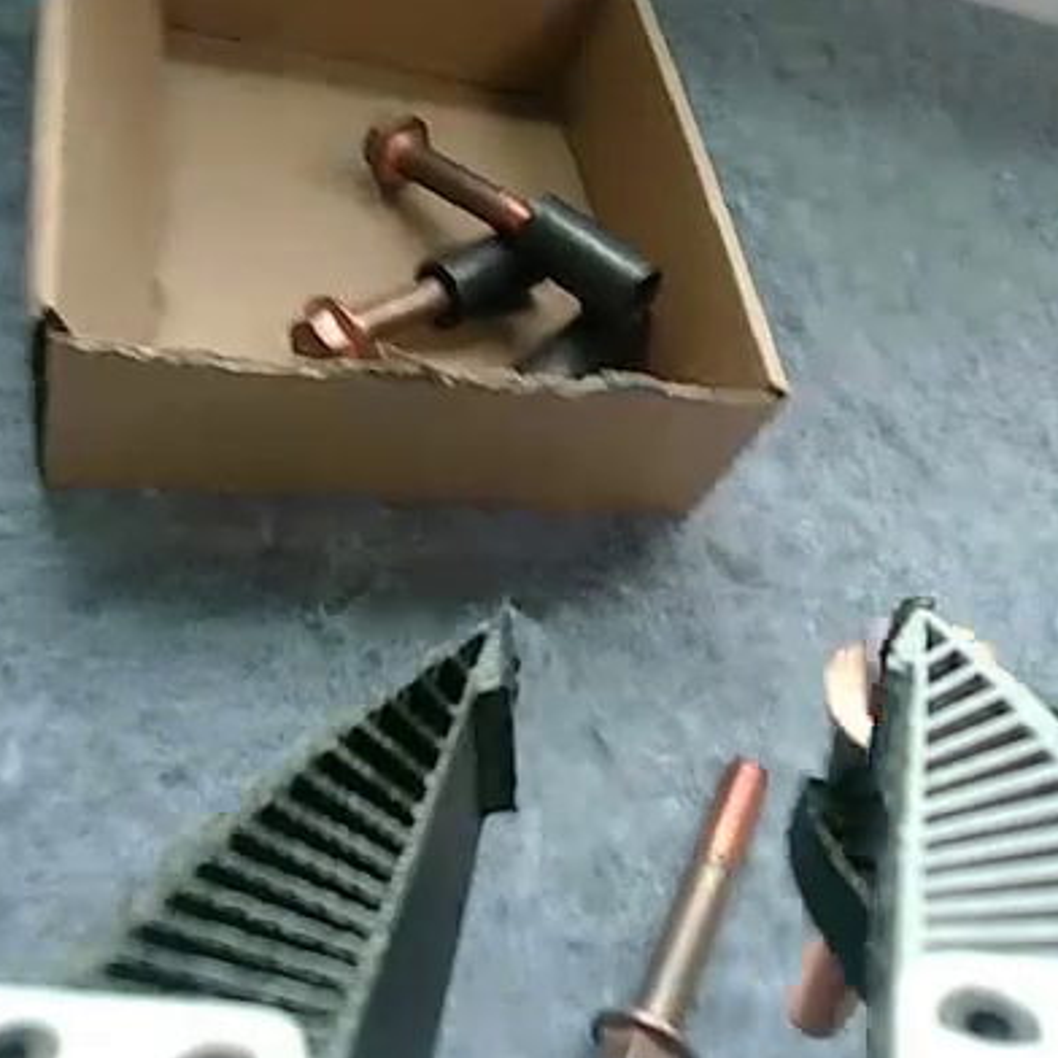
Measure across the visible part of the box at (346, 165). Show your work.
True size ≈ 15.4 cm
Endpoints: (33, 151), (715, 182)
Size in the image = √((715 − 33)² + (182 − 151)²) = 683 px
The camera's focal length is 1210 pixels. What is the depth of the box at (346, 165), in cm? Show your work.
Distance from the camera = focal length × true size ÷ size in the image = 1210 × 15.4 ÷ 683 = 27.3 cm
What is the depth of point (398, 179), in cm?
32.3
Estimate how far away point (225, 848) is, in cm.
9.4
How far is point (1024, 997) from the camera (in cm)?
7.2
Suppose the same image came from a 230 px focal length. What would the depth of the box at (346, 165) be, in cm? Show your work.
Distance from the camera = focal length × true size ÷ size in the image = 230 × 15.4 ÷ 683 = 5.2 cm
